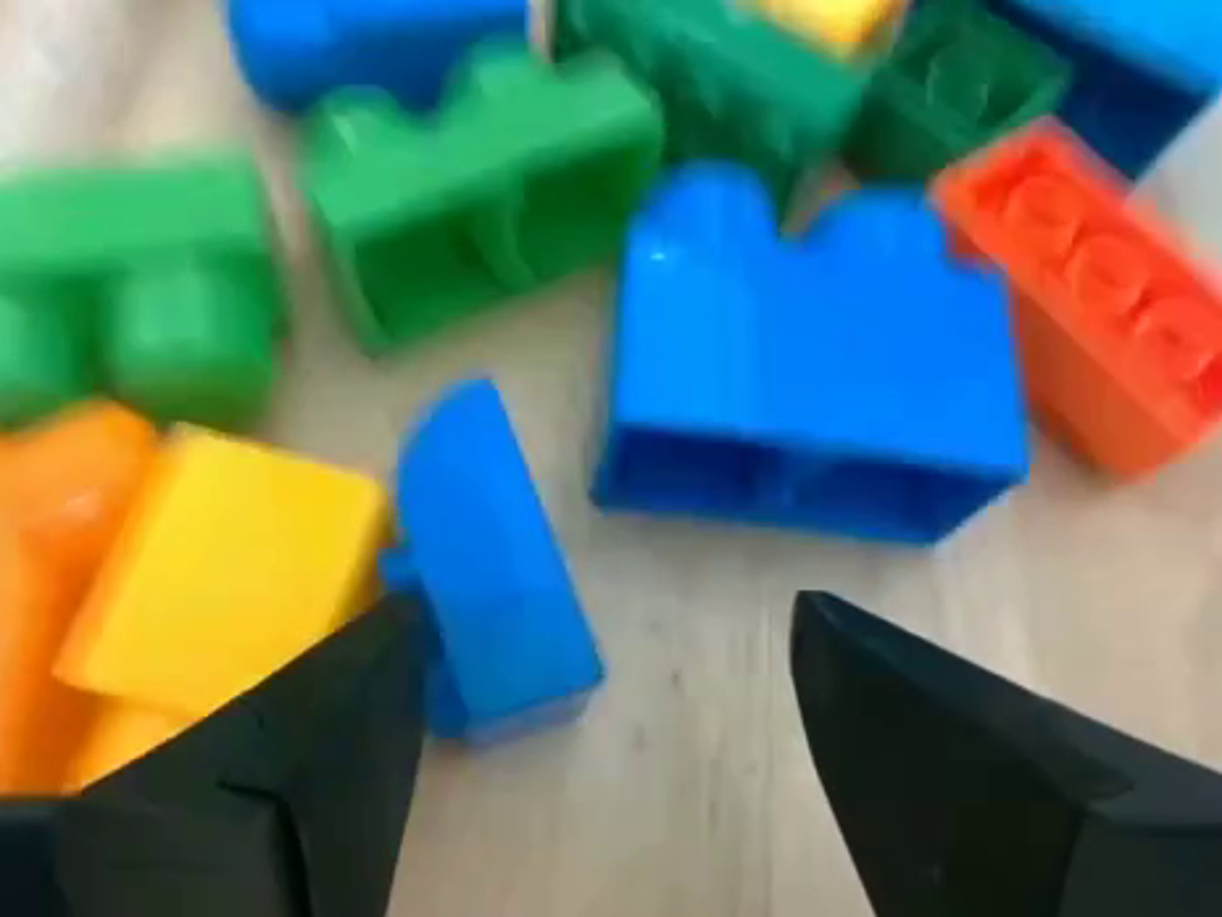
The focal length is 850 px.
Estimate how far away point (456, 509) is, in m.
0.117
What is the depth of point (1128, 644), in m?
0.146
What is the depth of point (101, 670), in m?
0.105
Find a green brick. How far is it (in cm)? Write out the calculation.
Pixel: (475, 201)
Opposite edges: (321, 236), (659, 123)
Span in the image = √((659 - 321)² + (236 - 123)²) = 356 px
Real span ≈ 6.2 cm
Depth = focal length × real span / span in the image = 850 × 6.2 / 356 = 14.8 cm
